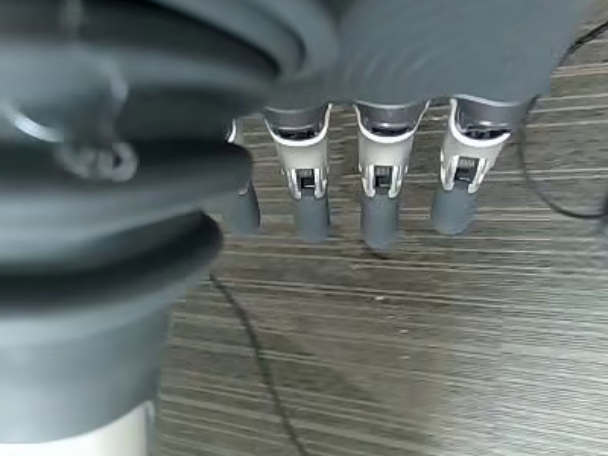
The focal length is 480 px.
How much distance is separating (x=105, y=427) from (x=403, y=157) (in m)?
0.119

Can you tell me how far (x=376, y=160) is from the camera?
154 mm

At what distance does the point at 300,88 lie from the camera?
95mm

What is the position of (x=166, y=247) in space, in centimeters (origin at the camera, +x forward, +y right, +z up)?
(6.6, -1.8, -0.3)

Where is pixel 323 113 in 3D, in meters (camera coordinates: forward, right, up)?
(0.138, 0.005, 0.031)

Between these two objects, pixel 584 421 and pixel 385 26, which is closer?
pixel 385 26

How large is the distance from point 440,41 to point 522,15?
13 millimetres

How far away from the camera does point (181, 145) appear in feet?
0.212

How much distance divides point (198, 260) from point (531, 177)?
0.563 metres

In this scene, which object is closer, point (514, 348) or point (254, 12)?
point (254, 12)

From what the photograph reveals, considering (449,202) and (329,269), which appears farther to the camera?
(329,269)

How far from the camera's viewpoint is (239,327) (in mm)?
760

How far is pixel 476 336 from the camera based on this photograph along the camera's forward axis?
0.612 meters

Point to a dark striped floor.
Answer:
[554, 403]

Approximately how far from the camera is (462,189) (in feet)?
0.542

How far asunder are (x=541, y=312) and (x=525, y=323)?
0.079 feet

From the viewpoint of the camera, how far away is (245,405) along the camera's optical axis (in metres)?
0.783

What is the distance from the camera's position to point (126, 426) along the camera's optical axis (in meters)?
0.065
